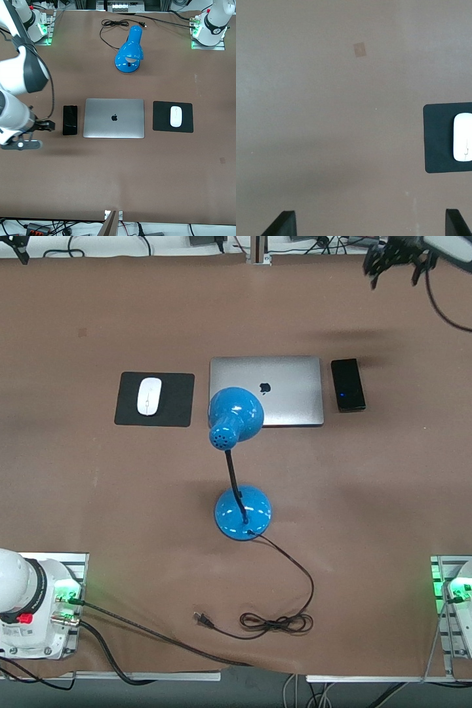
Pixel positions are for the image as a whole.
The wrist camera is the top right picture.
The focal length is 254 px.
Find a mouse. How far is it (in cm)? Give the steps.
Pixel: (465, 137)
Edges: (466, 113), (466, 161)
Size in pixels = 161 − 113 = 48 px
Actual size ≈ 11.1 cm
Depth = focal length × actual size / size in pixels = 254 × 11.1 / 48 = 58.7 cm
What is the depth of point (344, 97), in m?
0.574
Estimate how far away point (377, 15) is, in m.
0.552
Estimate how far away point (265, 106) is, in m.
0.575
